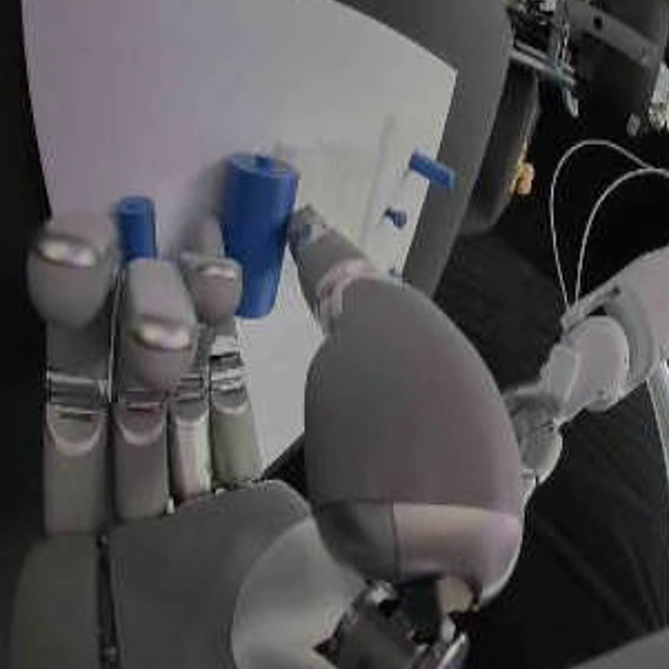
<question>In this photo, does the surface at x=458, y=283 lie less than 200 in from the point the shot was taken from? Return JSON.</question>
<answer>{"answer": true}</answer>
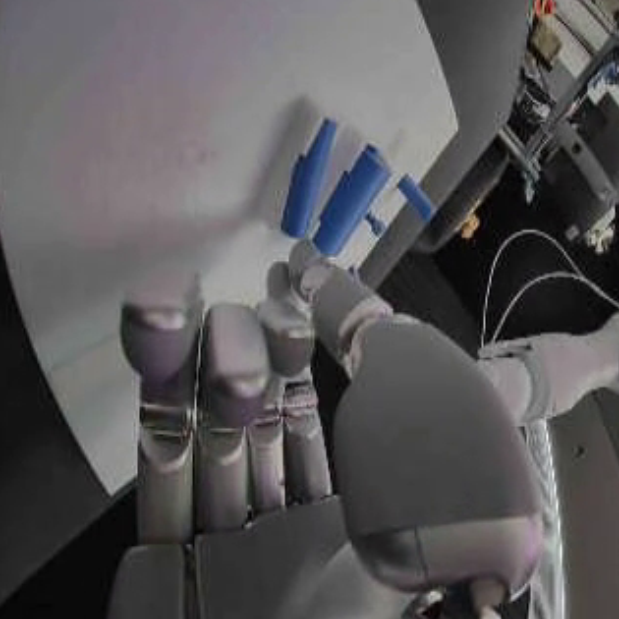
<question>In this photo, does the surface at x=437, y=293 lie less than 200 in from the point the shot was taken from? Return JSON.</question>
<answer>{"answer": true}</answer>
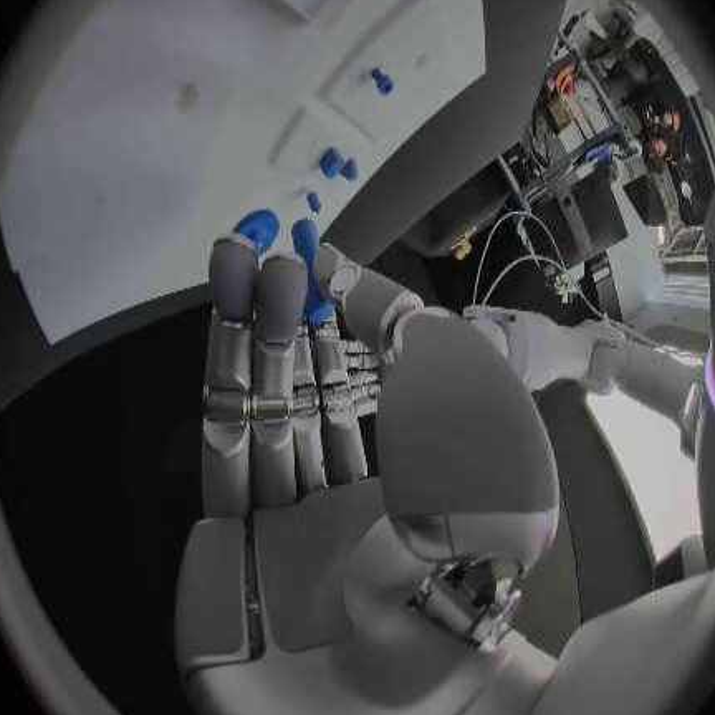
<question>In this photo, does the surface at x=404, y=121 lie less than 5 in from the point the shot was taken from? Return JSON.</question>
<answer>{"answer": false}</answer>
